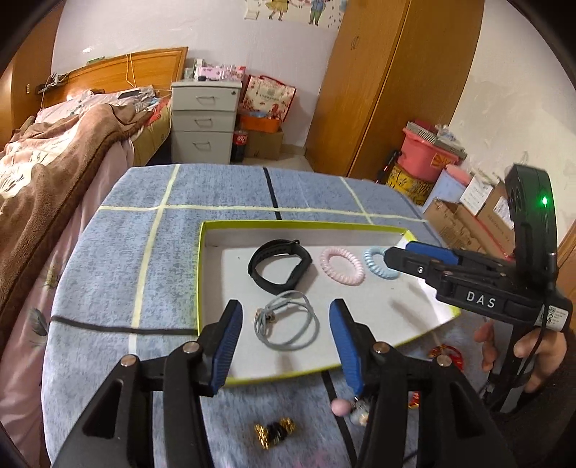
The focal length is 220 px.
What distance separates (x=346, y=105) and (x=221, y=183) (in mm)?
1137

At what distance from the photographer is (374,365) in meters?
0.070

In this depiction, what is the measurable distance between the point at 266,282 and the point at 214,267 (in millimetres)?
56

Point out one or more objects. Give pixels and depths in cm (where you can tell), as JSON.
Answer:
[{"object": "pink spiral hair tie", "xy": [346, 280]}, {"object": "black wristband", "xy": [302, 260], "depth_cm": 22.0}, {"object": "light blue spiral hair tie", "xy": [382, 274]}, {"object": "grey cord bracelet", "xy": [268, 319]}, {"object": "red ornament", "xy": [457, 358]}, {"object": "pink bead charm", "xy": [340, 407], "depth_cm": 13.3}]

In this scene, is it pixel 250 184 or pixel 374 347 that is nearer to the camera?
pixel 374 347

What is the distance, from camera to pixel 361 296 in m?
0.226

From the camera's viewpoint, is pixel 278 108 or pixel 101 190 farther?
pixel 278 108

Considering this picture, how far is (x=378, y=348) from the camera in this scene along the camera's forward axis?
0.244ft

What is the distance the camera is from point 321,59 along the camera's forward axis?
121.6 centimetres

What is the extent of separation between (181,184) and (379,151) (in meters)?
1.051

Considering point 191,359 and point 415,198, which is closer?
point 191,359

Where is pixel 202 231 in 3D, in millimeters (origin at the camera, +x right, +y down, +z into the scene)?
(-78, -15, 199)

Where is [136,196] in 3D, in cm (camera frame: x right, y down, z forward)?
(-21.2, -7.3, 26.0)

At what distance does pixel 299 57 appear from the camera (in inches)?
47.12

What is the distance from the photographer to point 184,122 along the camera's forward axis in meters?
1.026

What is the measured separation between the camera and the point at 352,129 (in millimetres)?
1019

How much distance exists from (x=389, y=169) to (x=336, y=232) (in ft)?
3.375

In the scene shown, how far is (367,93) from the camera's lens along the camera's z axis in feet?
2.802
